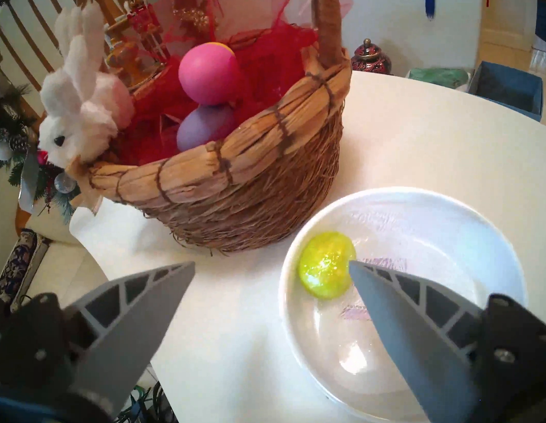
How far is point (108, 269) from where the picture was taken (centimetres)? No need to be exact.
28 centimetres
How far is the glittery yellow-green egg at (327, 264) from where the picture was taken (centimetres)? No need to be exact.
15 centimetres
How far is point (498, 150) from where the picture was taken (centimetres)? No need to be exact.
22 centimetres
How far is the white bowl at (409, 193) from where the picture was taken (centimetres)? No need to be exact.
16 centimetres
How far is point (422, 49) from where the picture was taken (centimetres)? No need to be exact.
109 centimetres
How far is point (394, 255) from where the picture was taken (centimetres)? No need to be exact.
18 centimetres
